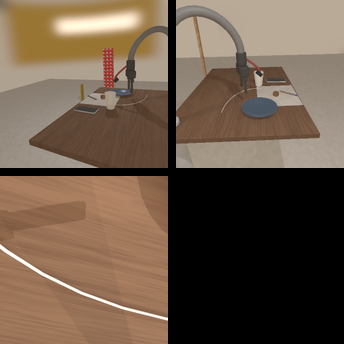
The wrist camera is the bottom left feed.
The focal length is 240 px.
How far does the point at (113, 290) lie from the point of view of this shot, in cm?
25.5
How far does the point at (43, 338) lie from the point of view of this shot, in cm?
33.5
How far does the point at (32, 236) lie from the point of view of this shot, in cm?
20.0
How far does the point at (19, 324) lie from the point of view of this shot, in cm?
30.8
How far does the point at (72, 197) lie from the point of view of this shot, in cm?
17.3
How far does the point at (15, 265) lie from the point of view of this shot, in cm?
22.6
